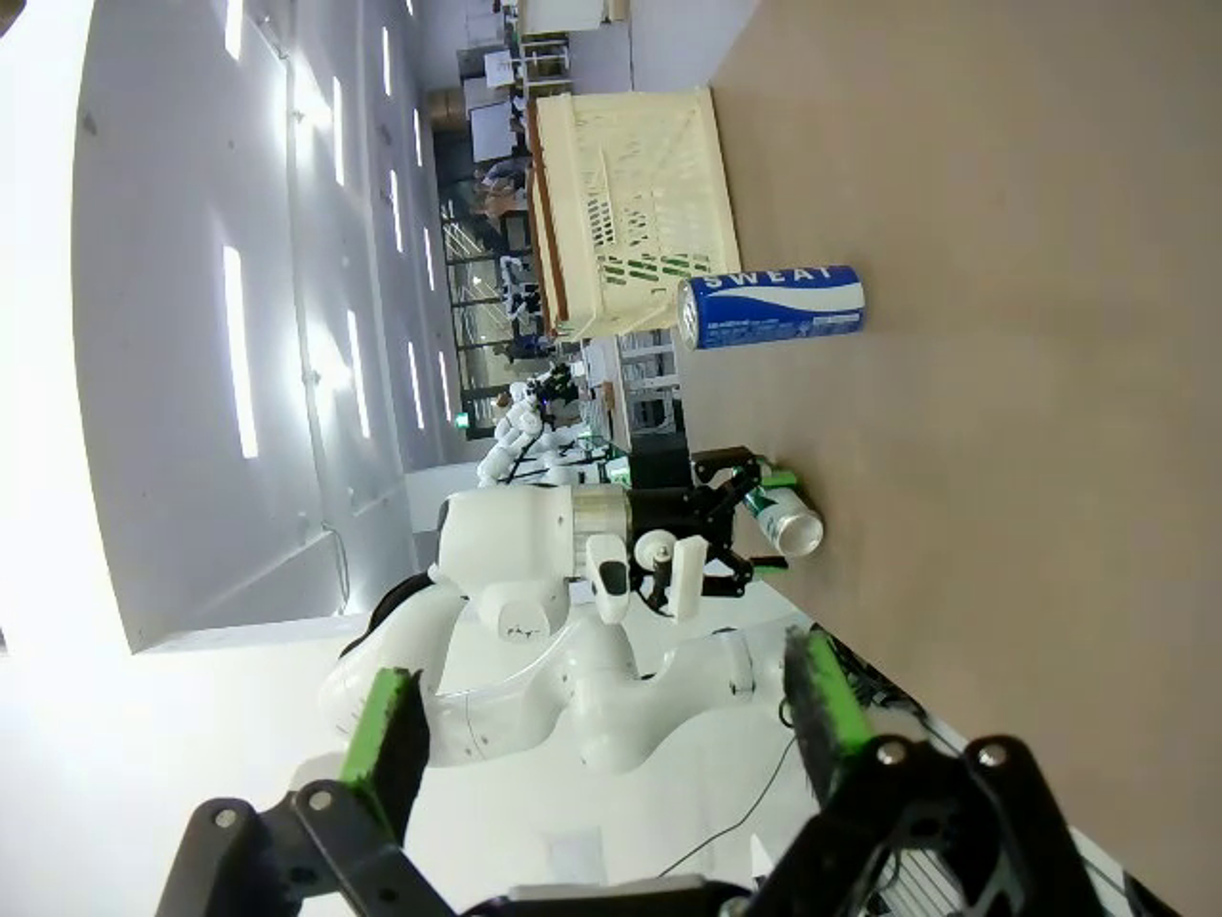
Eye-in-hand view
- What's the minimum gripper opening that fits around the blue can located at <753, 306>?
- 5.1 centimeters
- Is it the blue can located at <753, 306> or the basket located at <634, 180> that's farther from the camera?
- the basket
